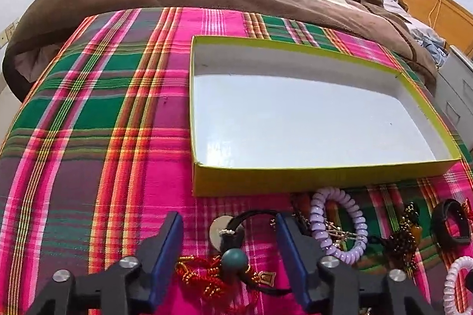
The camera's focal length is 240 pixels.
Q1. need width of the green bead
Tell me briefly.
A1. Approximately 0.5 inches.

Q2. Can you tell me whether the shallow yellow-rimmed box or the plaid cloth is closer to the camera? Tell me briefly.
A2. Pretty sure it's the plaid cloth.

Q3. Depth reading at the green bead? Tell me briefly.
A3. I'd say 4.2 inches.

